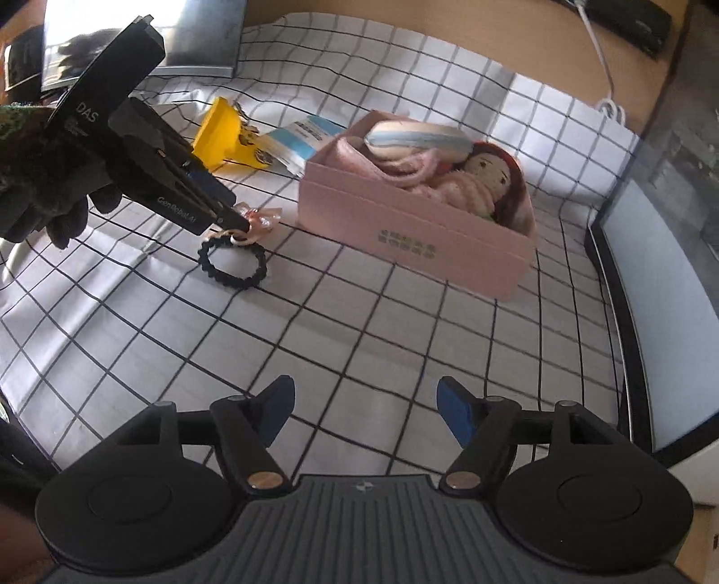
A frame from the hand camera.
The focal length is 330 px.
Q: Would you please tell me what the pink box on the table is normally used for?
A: It is normally used for storing and organizing small items.
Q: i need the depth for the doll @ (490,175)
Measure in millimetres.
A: 297 mm
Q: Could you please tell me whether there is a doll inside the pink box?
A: Yes, there is a doll inside the pink box.
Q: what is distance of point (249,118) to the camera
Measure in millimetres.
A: 426 mm
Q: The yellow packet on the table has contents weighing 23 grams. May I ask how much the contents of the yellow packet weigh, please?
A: 23 grams
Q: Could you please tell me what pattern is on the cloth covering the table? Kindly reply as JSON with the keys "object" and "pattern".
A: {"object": "tablecloth", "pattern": "grid of dark lines on white"}
